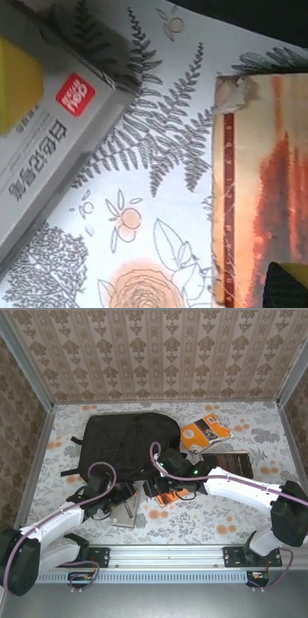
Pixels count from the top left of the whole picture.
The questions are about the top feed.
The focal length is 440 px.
> Estimate depth: the spot at pixel column 222, row 116.
18.5 cm
> The grey marker box seen at column 31, row 153 is how far from the camera?
20.5 cm
> Does the spot at pixel column 265, row 65 lie beyond 9 cm of the camera? (yes/no)
yes
> Depth to the spot at pixel column 102, row 84, please.
19.4 cm
> What is the depth value of the spot at pixel column 90, row 84?
19.5 cm
> Which has more distance from the camera: the spot at pixel column 119, row 161 or the spot at pixel column 86, row 99?
the spot at pixel column 119, row 161
> Depth to the spot at pixel column 305, row 253, please.
18.4 cm
> What's the straight distance from the grey marker box seen at column 31, row 153 over to the spot at pixel column 102, row 84?
4.8 cm
